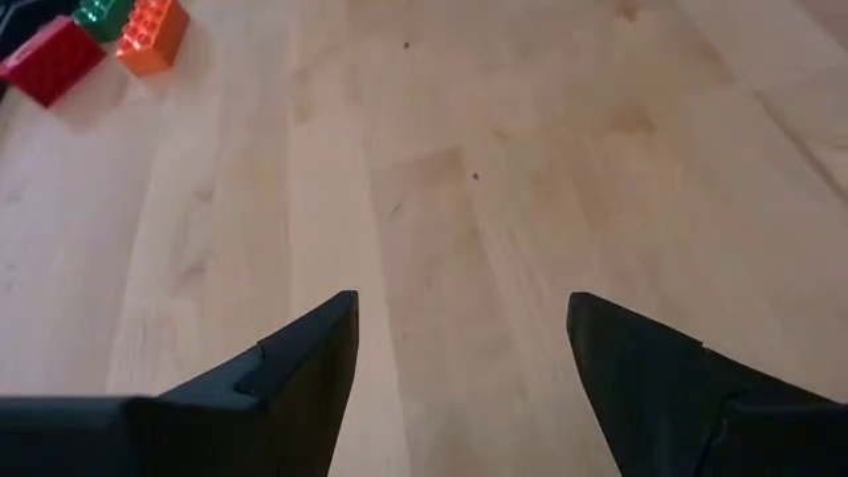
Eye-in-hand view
Operator: what's the in-plane offset to the orange block at pixel (x=154, y=28) from the tool tip's line
A) right 8.4 inches; down 3.8 inches
B) right 8.4 inches; up 3.8 inches
C) left 8.4 inches; down 3.8 inches
D) left 8.4 inches; up 3.8 inches
Robot: D
Operator: wrist cam says up or down from the gripper's centerline for the green block at pixel (x=101, y=20)?
A) up
B) down
Robot: A
Operator: In this picture, how far from the camera is the orange block at pixel (x=154, y=28)?
A) 21.8 inches
B) 12.3 inches
Robot: B
